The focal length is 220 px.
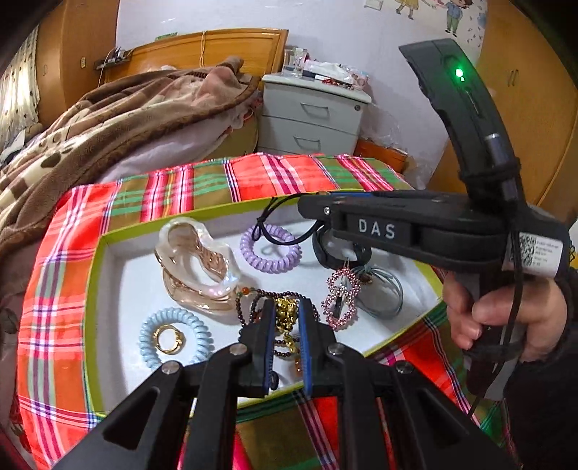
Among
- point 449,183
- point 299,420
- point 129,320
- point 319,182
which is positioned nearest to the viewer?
point 299,420

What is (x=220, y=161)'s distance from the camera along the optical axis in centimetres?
28.9

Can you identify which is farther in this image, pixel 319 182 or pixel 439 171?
pixel 439 171

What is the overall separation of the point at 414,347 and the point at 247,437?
149 millimetres

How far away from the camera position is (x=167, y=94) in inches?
26.11

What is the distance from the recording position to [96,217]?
0.617ft

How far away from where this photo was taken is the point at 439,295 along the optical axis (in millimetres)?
161

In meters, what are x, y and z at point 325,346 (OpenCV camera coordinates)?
(0.016, 0.038, 0.080)

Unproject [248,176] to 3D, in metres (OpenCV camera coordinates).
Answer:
(-0.047, -0.091, 0.267)

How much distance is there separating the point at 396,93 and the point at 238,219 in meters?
1.264

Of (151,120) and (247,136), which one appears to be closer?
(151,120)

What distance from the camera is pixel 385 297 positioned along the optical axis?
0.184 metres

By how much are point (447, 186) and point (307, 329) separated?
1.326 meters

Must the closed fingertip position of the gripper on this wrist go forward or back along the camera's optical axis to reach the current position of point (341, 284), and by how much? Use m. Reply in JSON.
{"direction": "forward", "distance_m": 0.038}

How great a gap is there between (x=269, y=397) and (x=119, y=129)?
54.7 centimetres

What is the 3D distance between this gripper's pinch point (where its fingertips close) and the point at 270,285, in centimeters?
4.9

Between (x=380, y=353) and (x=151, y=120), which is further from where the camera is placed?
(x=151, y=120)

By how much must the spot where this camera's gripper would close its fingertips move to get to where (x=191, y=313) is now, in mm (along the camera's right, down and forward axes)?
(-68, 13, 15)

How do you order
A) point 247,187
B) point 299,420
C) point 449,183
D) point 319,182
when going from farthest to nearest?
point 449,183, point 319,182, point 247,187, point 299,420

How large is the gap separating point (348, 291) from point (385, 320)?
46mm

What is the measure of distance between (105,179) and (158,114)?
23.3 centimetres

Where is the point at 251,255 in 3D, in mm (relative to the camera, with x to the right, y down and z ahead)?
(-30, 6, 189)

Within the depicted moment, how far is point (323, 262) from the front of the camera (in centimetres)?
19.5

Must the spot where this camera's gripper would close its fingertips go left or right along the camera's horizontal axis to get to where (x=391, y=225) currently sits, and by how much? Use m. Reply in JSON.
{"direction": "right", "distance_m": 0.041}

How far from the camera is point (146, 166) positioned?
37.0cm

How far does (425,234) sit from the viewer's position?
6.9 centimetres

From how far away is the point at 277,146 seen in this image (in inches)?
32.85
